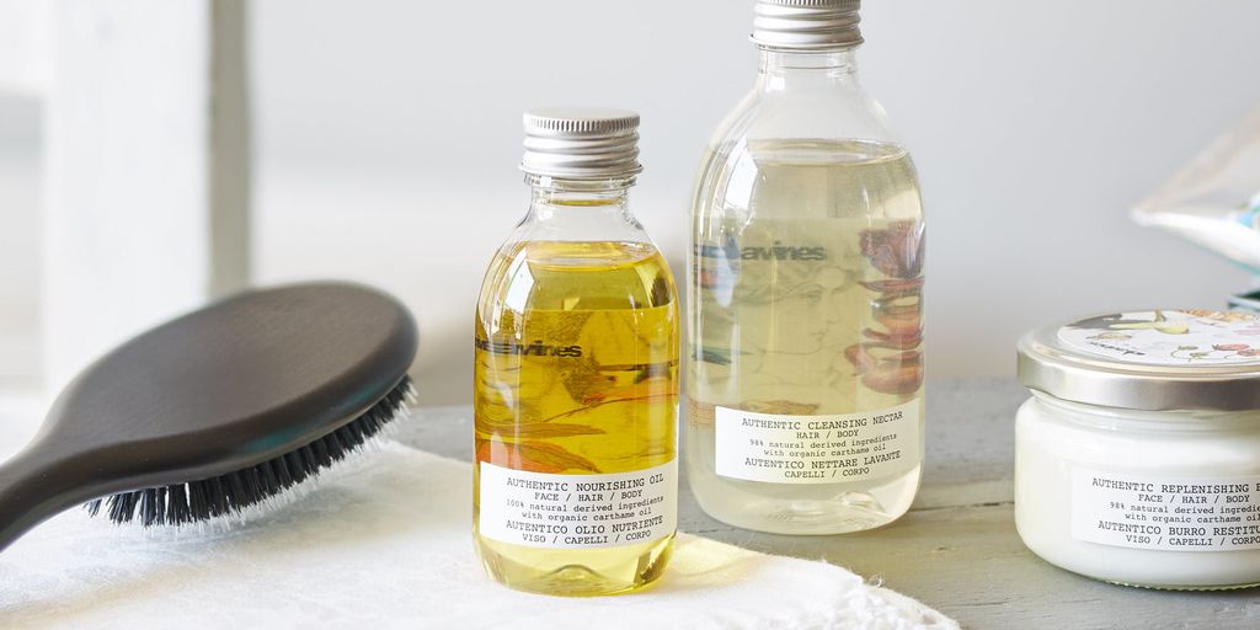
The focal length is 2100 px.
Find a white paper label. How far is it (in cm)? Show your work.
Position in the image: (578, 507)
Opposite edges: (480, 510), (677, 507)
Span in pixels = sqrt((677 - 480)^2 + (510 - 507)^2) = 197 px
Actual span ≈ 5.4 cm
Distance from the camera = focal length * actual span / span in pixels = 2100 * 5.4 / 197 = 57.6 cm
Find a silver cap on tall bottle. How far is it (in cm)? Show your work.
Position in the image: (581, 143)
Opposite edges: (526, 142), (637, 144)
Span in pixels = sqrt((637 - 526)^2 + (144 - 142)^2) = 111 px
Actual span ≈ 3.0 cm
Distance from the camera = focal length * actual span / span in pixels = 2100 * 3.0 / 111 = 56.8 cm
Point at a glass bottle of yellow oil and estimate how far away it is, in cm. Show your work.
Position in the image: (576, 373)
Opposite edges: (572, 592), (580, 108)
Span in pixels = sqrt((580 - 572)^2 + (592 - 108)^2) = 484 px
Actual span ≈ 13.3 cm
Distance from the camera = focal length * actual span / span in pixels = 2100 * 13.3 / 484 = 57.7 cm
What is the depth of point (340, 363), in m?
0.631
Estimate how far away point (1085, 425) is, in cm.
59.1
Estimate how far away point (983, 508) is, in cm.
67.7
